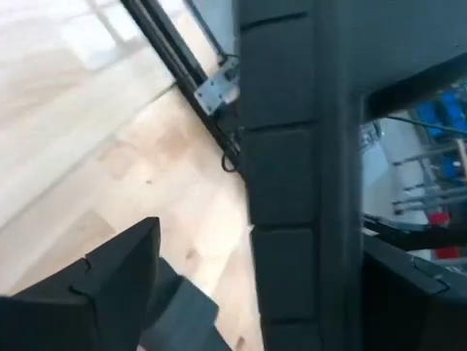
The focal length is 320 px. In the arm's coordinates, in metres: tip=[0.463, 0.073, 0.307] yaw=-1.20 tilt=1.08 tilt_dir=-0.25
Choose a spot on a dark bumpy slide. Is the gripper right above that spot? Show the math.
Dark bumpy slide: pixel (346, 58)
Going straight down, the gripper lands at: (49, 279)
Gap right in the picture: about -0.032 m (as if seen from straight overhead; perspective puts the point's pixel right of the landing spot)
Gap up in the picture: about 0.020 m
Picture right, in the arm's axes = (cos(yaw), sin(yaw)) = (cos(-1.20), sin(-1.20)) = (0.362, -0.932)
Picture up, in the arm's axes = (-sin(yaw), cos(yaw)) = (0.932, 0.362)
Move = gap right * picture right + gap up * picture up = -0.032 * (0.362, -0.932) + 0.020 * (0.932, 0.362) = (0.007, 0.037) m
New position = tip + move = (0.463, 0.073) + (0.007, 0.037) = (0.470, 0.110) m
Length of the move = sqrt(0.007^2 + 0.037^2) = 0.038 m
Lined up (within 0.02 m)? 0.038 >= 0.02, so no
